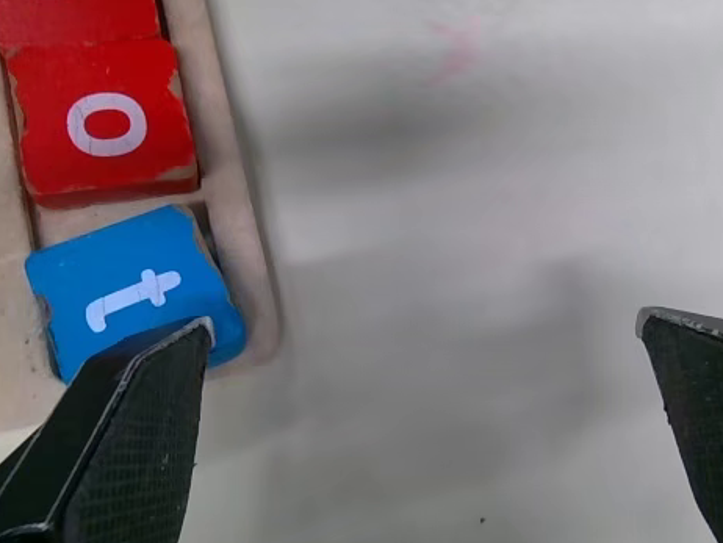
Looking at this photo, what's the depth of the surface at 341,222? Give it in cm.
It's 14.3 cm away.
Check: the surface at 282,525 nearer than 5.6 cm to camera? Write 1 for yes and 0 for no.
0
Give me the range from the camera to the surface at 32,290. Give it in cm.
That's 11.6 cm.
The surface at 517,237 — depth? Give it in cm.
The surface at 517,237 sits about 15.2 cm away.
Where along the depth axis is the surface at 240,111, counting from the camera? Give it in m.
0.145 m or so.
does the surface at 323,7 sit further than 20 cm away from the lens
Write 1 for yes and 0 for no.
0
